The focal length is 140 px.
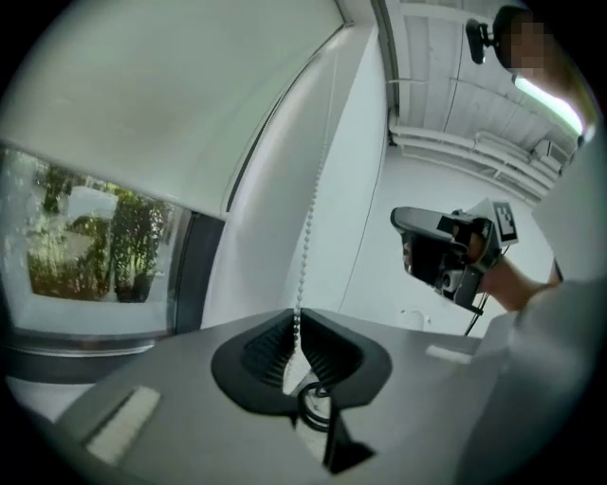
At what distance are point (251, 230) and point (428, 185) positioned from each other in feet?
6.63

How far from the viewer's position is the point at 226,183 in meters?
0.33

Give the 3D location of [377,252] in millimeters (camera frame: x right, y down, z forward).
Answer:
(855, 131, 1458)

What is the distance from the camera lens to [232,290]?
29.5cm

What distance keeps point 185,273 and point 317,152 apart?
19.55 inches

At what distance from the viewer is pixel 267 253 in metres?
0.26

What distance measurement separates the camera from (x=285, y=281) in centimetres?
23.4

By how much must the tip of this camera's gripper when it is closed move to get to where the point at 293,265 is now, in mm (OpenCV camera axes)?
(-19, -11, 128)

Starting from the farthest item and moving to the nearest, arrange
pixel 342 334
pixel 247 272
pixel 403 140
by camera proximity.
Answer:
pixel 403 140
pixel 247 272
pixel 342 334

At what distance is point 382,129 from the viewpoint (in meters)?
0.76

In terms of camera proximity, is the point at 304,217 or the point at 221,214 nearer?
the point at 304,217

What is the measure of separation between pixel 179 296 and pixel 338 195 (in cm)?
59.1

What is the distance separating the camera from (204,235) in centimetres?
33.7

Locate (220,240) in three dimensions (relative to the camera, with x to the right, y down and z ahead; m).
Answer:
(-0.208, -0.001, 0.347)

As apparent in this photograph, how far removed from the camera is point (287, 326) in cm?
9.1

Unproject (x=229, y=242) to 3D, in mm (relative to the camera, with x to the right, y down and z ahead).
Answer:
(-172, 3, 325)

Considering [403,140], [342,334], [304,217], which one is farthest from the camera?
[403,140]

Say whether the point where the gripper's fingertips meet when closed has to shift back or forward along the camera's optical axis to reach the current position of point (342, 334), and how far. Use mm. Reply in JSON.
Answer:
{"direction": "back", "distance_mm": 45}

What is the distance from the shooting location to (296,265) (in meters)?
0.24

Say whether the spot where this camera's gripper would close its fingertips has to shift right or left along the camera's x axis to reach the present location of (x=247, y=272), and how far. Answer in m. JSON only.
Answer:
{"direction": "left", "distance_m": 0.117}

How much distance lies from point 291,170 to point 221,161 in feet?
0.65

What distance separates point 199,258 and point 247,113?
1.384 feet

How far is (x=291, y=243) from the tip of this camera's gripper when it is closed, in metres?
0.14

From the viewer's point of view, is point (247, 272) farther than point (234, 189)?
No

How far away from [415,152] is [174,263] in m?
2.42

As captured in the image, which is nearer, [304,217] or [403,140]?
[304,217]

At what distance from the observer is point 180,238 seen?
406mm
